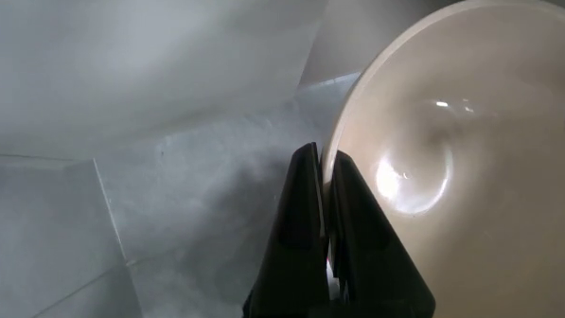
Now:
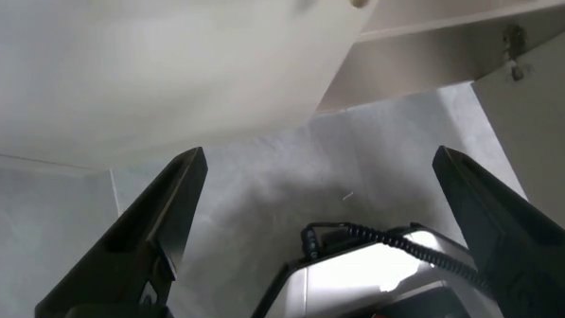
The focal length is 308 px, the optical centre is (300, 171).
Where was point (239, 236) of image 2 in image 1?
[233, 218]
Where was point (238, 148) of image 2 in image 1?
[225, 128]
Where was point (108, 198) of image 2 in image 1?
[94, 189]
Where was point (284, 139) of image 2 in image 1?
[272, 116]
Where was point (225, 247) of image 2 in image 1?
[220, 230]
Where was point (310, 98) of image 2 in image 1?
[291, 70]
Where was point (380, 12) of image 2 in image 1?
out of view
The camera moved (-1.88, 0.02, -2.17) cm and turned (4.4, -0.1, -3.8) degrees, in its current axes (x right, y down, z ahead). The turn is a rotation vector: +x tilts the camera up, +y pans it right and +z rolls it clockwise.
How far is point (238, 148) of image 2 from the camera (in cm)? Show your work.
Match in image 1: (225, 128)
Lens distortion: small
Corrected for the turn = (225, 128) rotated by (-4.4, 0.1, 3.8) degrees = (228, 147)
Parallax in x = 228 - 238 = -10 px
Pixels from centre = 228 - 300 = -72 px
Depth = (focal length * move right - pixels from centre * move ahead) / parallax = (308 * (-1.88) - (-72) * (-2.17)) / (-10) = (-579.04 - 156.24) / (-10) = -735.28 / (-10) = 73.5 cm
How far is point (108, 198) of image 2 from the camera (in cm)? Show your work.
Match in image 1: (94, 189)
Lens distortion: small
Corrected for the turn = (94, 189) rotated by (-4.4, 0.1, 3.8) degrees = (92, 199)
Parallax in x = 92 - 108 = -16 px
Pixels from centre = 92 - 300 = -208 px
Depth = (focal length * move right - pixels from centre * move ahead) / parallax = (308 * (-1.88) - (-208) * (-2.17)) / (-16) = (-579.04 - 451.36) / (-16) = -1030.4 / (-16) = 64.4 cm
